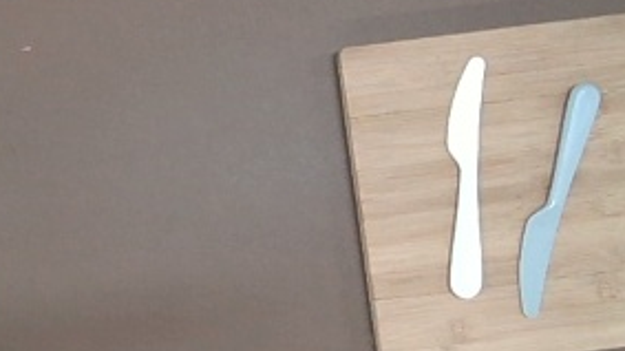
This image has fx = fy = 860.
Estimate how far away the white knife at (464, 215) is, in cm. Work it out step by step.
True span ≈ 16.8 cm
Opposite edges: (463, 299), (466, 65)
Span in the image = √((466 - 463)² + (299 - 65)²) = 234 px
Distance = focal length × true span / span in the image = 860 × 16.8 / 234 = 61.7 cm
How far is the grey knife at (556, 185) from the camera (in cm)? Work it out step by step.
True span ≈ 16.6 cm
Opposite edges: (521, 305), (587, 83)
Span in the image = √((587 - 521)² + (305 - 83)²) = 232 px
Distance = focal length × true span / span in the image = 860 × 16.6 / 232 = 61.5 cm
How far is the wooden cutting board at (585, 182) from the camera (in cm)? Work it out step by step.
True span ≈ 23.5 cm
Opposite edges: (565, 23), (607, 347)
Span in the image = √((607 - 565)² + (347 - 23)²) = 327 px
Distance = focal length × true span / span in the image = 860 × 23.5 / 327 = 61.8 cm
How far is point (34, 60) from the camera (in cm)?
63.8
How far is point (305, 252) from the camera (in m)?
0.625
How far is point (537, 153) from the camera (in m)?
0.612
